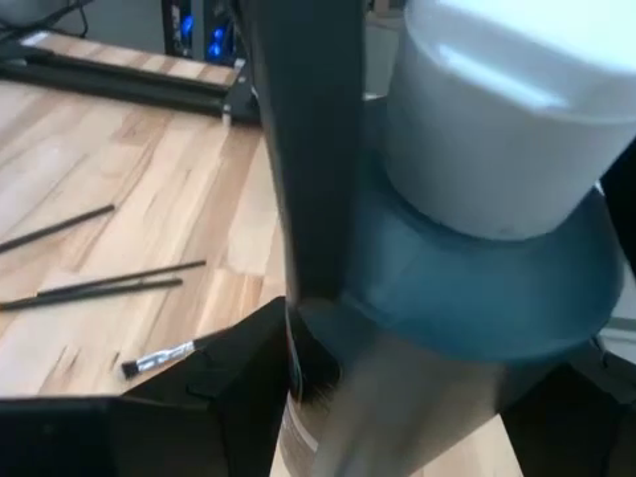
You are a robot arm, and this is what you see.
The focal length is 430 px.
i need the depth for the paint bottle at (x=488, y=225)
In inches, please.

Roughly 1.9 in from the viewpoint.

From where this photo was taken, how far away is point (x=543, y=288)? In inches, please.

About 2.0 in.

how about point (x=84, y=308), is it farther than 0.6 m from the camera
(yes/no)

no

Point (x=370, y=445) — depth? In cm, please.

Somewhere near 8.0 cm.

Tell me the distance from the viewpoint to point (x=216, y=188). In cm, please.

Roughly 50.4 cm from the viewpoint.

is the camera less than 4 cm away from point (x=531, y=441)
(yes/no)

no

